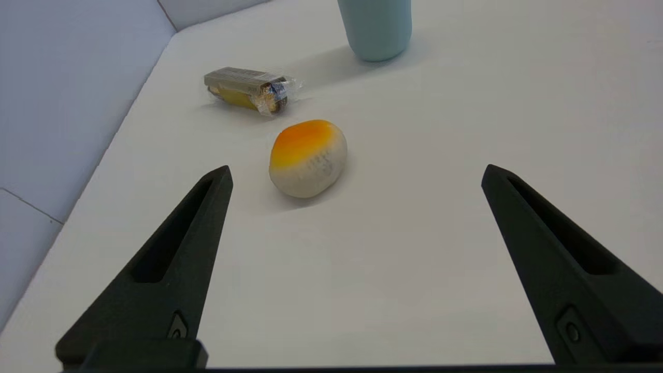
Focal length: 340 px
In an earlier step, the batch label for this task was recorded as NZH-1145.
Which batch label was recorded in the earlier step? NZH-1145
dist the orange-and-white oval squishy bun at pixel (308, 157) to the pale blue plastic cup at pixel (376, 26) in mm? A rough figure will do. approx 169 millimeters
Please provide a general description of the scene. A pale tabletop is seen between two dark gripper fingers. A rounded object that is orange on top and whitish below rests on it, near a small item in clear wrapping. The lower part of a pale blue container is visible at the top edge of the view.
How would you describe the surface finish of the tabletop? Plain and smooth
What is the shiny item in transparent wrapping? It appears to be a small packaged item sealed in clear, crinkled film.
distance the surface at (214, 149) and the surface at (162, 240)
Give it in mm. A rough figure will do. Straight line: 270 millimeters.
